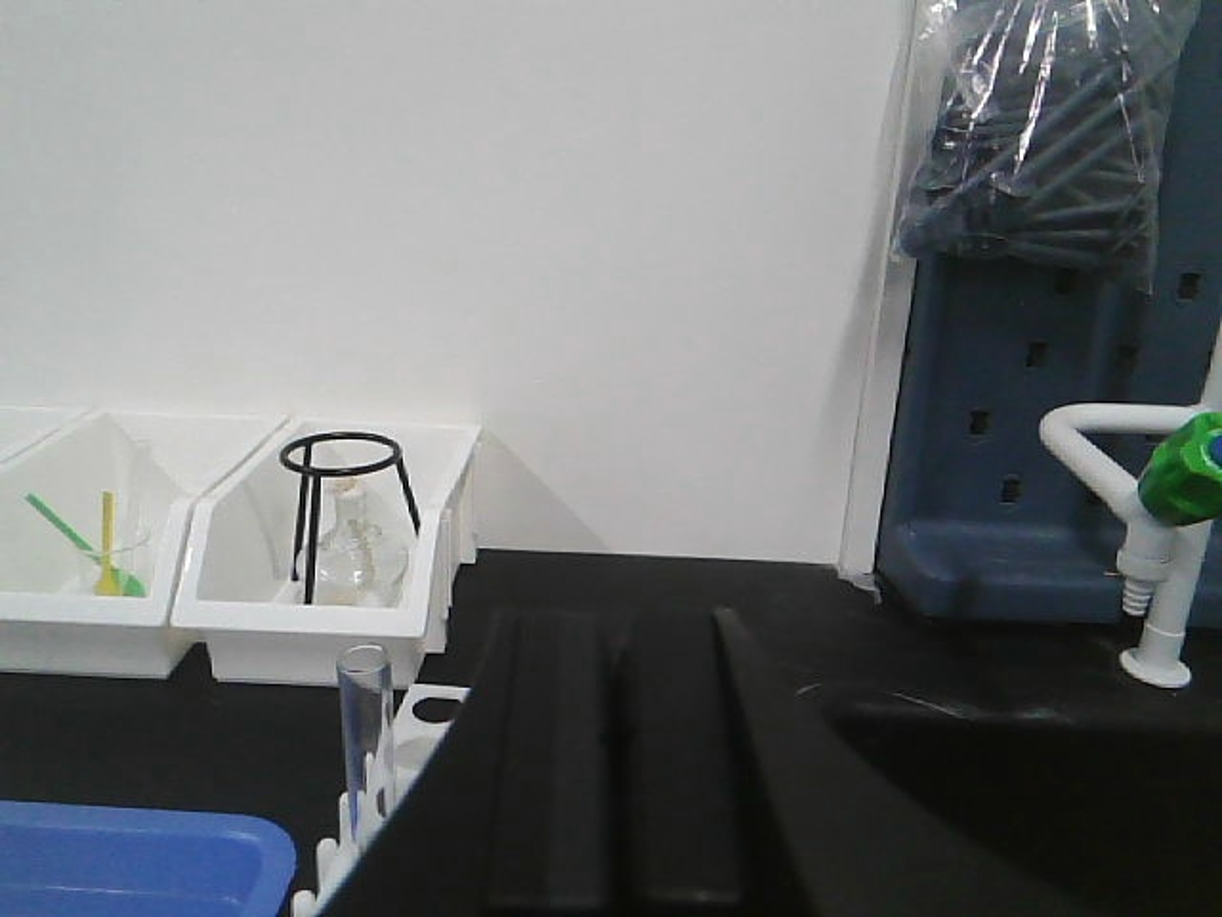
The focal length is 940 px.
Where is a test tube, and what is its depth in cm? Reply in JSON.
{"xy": [363, 669], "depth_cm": 32.7}
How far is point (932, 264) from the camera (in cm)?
70.4
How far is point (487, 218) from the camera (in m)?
0.728
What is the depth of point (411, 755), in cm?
41.2
